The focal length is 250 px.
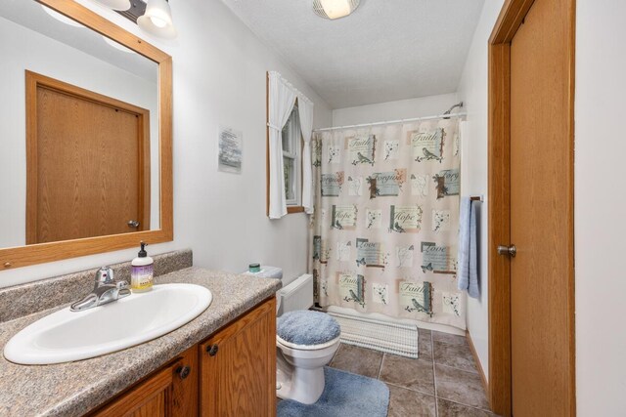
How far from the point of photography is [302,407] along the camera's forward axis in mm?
1448

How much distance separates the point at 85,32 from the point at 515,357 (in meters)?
2.38

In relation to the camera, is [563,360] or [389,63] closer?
[563,360]

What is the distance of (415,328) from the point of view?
2307mm

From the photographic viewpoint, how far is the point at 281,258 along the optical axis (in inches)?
86.2

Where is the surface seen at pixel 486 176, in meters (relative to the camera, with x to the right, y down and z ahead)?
(1.01, -0.19, 1.49)

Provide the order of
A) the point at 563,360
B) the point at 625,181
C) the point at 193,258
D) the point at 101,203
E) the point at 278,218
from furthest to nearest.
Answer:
the point at 278,218
the point at 193,258
the point at 101,203
the point at 563,360
the point at 625,181

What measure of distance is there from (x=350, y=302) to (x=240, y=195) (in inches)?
63.4

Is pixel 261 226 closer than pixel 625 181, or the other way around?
pixel 625 181

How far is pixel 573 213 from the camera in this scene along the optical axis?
0.70 m

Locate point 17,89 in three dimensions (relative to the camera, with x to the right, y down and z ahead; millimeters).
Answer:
(-914, -369, 787)

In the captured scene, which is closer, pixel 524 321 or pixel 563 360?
pixel 563 360

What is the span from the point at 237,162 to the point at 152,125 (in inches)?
21.7

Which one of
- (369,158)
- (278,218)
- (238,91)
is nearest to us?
(238,91)

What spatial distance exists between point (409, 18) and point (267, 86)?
108cm

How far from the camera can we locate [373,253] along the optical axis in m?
2.48

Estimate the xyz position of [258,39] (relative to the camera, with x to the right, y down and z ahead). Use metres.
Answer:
(-0.40, -1.25, 1.88)

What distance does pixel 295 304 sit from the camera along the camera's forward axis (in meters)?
2.14

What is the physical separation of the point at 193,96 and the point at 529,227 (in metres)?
1.73

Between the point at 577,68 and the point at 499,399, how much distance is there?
1.62 meters

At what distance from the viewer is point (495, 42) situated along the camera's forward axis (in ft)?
4.45

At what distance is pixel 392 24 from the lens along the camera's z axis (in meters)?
1.75

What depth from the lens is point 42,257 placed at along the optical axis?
83 centimetres
